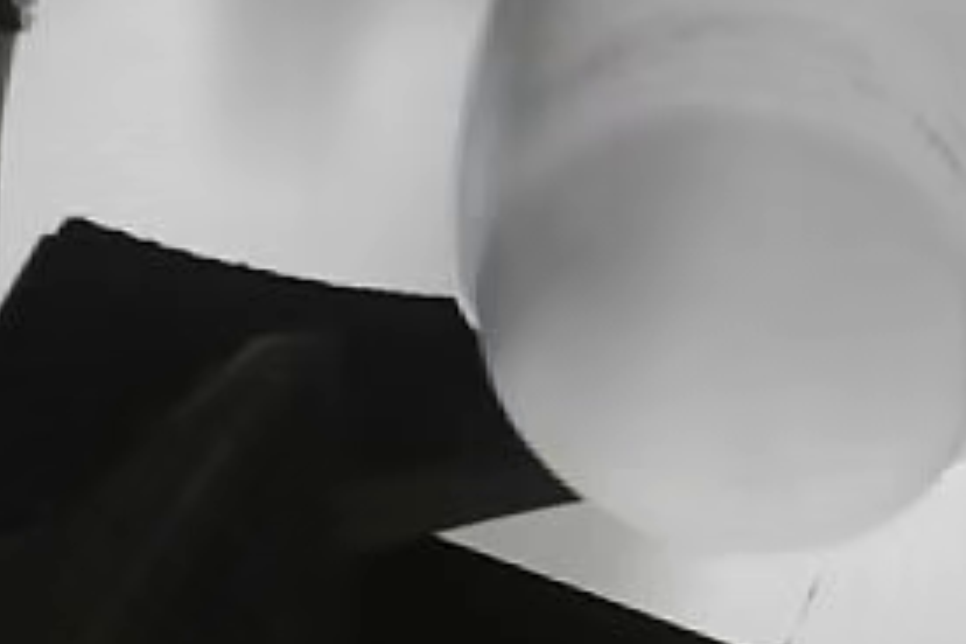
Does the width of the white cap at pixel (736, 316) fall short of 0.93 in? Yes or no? No.
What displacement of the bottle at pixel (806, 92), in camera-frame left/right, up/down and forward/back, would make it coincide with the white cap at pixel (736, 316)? 0.2 in left / 0.6 in down / 0.0 in back.
